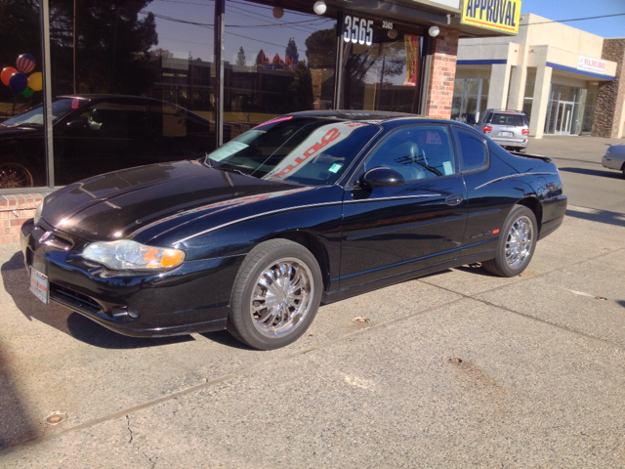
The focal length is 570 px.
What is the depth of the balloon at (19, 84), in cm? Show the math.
Endpoints: (18, 71), (18, 93)
Physical span ≈ 26.4 cm
Apparent span = 93 − 71 = 22 px
Depth = focal length × physical span ÷ apparent span = 570 × 26.4 ÷ 22 = 684.0 cm
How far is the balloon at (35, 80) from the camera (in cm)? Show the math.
Endpoints: (35, 72), (35, 91)
Physical span ≈ 23.1 cm
Apparent span = 91 − 72 = 19 px
Depth = focal length × physical span ÷ apparent span = 570 × 23.1 ÷ 19 = 693.0 cm
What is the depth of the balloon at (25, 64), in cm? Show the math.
Endpoints: (25, 53), (25, 73)
Physical span ≈ 25.0 cm
Apparent span = 73 − 53 = 20 px
Depth = focal length × physical span ÷ apparent span = 570 × 25.0 ÷ 20 = 712.5 cm
